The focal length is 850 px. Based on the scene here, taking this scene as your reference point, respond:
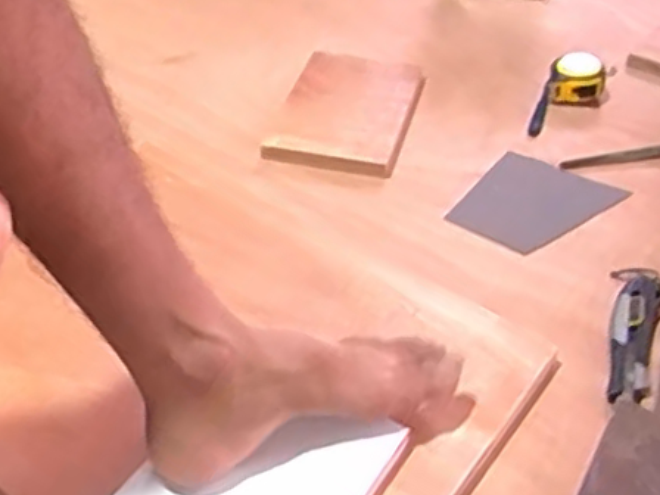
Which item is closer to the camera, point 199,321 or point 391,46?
point 199,321

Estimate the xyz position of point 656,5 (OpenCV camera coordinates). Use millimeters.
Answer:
(444, -330, 1152)

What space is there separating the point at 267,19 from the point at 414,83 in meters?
0.27

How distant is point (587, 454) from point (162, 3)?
86.6 cm

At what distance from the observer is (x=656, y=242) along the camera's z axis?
801 mm

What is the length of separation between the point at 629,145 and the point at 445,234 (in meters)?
0.25

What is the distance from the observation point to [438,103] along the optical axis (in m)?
1.00

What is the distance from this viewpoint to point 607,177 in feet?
2.93

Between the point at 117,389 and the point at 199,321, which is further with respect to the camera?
the point at 117,389

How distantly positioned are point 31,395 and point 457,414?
333mm

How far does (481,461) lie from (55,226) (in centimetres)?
34.3

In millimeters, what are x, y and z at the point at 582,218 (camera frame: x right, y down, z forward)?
(252, -29, 851)

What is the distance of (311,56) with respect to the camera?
105.3 centimetres

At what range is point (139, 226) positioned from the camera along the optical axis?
504 mm

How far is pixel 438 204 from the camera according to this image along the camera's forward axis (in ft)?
2.87

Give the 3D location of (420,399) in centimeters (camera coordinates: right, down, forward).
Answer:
(6.5, 11.0, 62.0)

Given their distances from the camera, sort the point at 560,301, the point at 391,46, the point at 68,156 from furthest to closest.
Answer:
the point at 391,46, the point at 560,301, the point at 68,156

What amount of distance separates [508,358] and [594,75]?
1.401 ft

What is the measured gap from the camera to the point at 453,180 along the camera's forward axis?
0.90 m

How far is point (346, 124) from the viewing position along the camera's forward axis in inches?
37.32

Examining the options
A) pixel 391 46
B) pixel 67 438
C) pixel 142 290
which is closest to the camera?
pixel 142 290

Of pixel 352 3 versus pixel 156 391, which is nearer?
pixel 156 391

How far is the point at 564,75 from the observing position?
0.99m
